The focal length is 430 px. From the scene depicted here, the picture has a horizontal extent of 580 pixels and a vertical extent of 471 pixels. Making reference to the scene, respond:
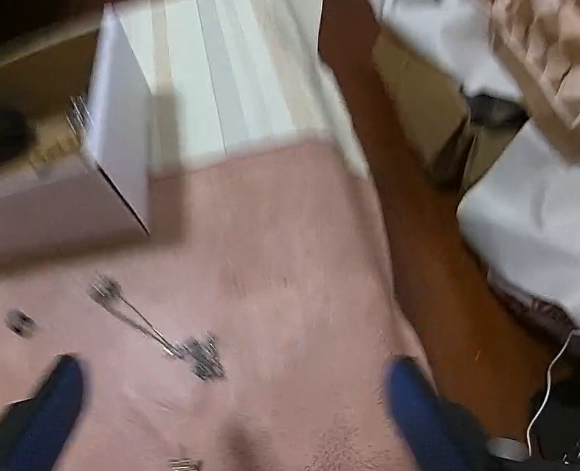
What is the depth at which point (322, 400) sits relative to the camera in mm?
192

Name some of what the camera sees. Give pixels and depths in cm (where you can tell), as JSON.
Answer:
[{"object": "silver chain necklace", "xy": [205, 359]}, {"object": "white-covered stand", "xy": [571, 217], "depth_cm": 51.5}, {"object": "small ring", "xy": [21, 321]}, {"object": "clip", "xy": [185, 465], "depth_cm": 18.0}]

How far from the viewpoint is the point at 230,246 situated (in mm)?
229

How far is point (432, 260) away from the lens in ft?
2.288

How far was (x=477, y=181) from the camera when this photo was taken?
0.624 m

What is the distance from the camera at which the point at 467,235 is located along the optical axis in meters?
0.634

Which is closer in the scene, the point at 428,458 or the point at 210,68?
the point at 428,458

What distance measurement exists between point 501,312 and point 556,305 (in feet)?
0.599

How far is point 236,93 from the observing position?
0.911 feet

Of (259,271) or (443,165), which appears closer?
(259,271)

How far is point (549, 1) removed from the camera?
1.564 ft

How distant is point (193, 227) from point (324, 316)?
0.088m

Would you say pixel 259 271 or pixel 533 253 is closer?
pixel 259 271

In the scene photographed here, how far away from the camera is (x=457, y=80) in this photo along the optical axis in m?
0.598

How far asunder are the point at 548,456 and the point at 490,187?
1.433ft

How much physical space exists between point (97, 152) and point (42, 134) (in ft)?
0.486

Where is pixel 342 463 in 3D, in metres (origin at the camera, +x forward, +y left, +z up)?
(0.178, -0.027, -0.105)

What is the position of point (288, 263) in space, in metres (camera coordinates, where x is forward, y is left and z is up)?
(0.223, 0.001, -0.015)
